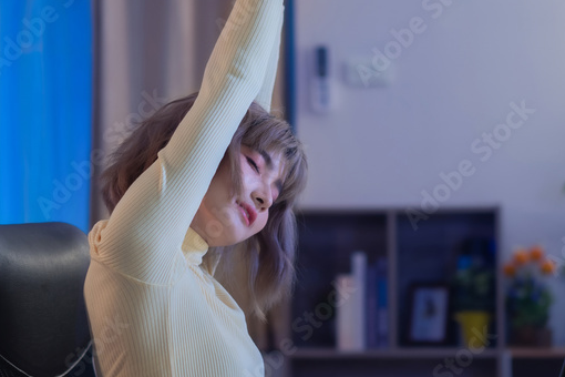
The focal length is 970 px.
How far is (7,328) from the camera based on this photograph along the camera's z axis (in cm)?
142

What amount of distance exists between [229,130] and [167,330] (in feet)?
0.99

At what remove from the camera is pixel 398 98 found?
11.1 feet

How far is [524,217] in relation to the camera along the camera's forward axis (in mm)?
3300

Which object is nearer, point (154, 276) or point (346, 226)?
point (154, 276)

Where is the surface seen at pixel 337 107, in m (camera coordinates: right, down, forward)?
(0.20, -0.29, 3.43)

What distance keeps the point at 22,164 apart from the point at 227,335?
2295 mm

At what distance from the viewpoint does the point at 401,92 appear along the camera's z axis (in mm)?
3386

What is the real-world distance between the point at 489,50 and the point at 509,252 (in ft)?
2.32

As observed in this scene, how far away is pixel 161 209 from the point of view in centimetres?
127

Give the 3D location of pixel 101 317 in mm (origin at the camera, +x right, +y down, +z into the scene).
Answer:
(-253, 181, 1372)

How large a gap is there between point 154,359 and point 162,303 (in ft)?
0.28

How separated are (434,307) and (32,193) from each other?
1.51 meters

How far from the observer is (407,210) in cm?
321

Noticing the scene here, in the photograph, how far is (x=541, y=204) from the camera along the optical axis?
10.8 feet

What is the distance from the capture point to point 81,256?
1.66 m

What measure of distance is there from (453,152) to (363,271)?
1.87 feet

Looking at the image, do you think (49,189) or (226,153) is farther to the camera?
(49,189)

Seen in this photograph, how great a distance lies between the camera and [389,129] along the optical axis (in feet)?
11.1

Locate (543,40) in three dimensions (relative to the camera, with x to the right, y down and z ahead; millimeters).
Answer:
(908, -515, 3317)
